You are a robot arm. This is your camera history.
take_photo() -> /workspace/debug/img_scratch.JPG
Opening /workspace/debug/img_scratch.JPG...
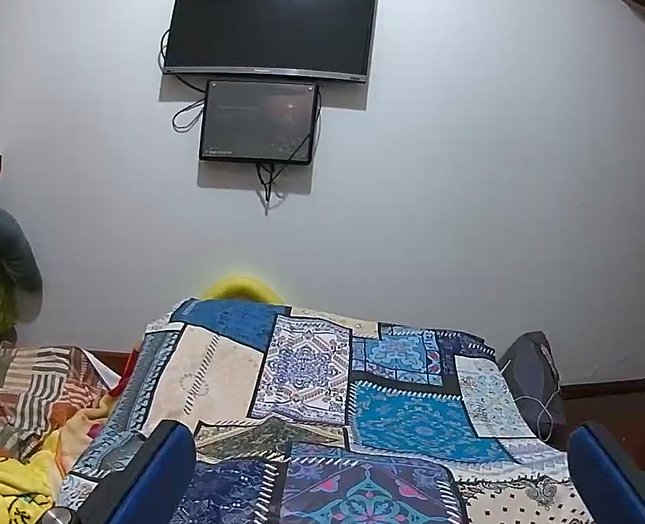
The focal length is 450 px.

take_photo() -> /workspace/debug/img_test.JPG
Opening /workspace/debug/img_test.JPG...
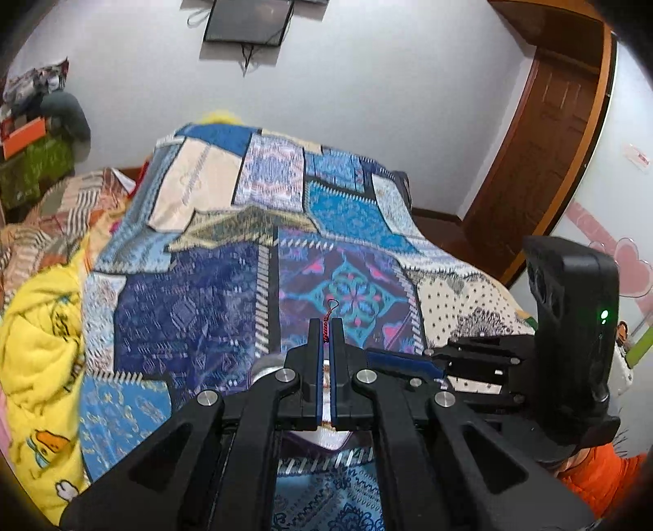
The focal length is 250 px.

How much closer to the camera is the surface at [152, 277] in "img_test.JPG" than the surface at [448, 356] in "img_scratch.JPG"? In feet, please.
2.2 feet
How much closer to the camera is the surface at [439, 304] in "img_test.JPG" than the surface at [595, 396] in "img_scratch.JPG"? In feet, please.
4.9 feet
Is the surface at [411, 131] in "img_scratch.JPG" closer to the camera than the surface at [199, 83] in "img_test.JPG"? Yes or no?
no
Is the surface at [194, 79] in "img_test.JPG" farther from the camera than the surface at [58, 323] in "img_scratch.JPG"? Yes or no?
no
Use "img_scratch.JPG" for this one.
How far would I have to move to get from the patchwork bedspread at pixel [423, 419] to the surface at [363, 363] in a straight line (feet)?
approximately 0.6 feet
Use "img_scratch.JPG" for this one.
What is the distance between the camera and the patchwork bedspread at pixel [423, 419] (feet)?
approximately 2.4 feet
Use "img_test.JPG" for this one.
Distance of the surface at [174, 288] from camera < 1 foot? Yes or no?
yes
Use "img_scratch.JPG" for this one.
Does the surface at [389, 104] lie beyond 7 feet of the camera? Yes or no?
no
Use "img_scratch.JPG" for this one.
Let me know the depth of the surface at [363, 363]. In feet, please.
approximately 2.9 feet
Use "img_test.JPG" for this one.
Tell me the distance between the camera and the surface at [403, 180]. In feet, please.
approximately 5.2 feet
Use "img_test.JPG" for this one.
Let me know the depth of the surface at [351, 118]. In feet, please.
approximately 4.3 feet
